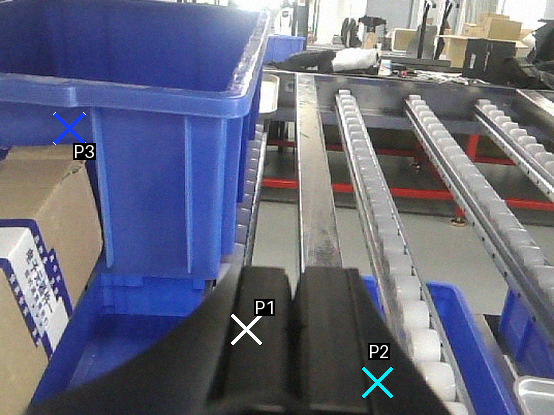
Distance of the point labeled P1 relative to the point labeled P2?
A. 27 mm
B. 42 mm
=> A
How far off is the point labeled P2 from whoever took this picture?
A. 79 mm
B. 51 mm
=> A
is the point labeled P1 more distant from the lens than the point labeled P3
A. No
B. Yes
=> A
